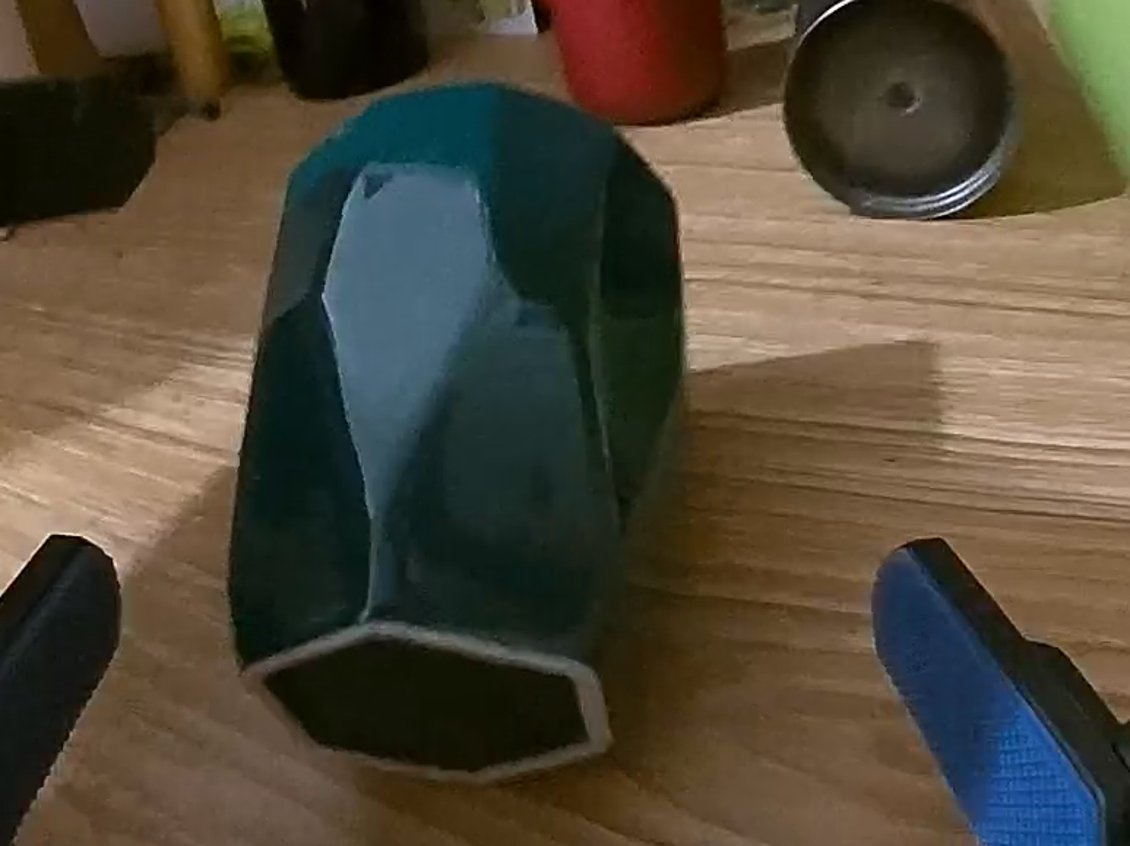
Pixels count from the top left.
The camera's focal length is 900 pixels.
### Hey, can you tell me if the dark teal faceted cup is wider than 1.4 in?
yes

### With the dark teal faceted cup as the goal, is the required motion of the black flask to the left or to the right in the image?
left

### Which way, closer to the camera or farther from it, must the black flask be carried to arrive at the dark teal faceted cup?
closer

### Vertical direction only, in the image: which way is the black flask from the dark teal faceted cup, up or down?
up

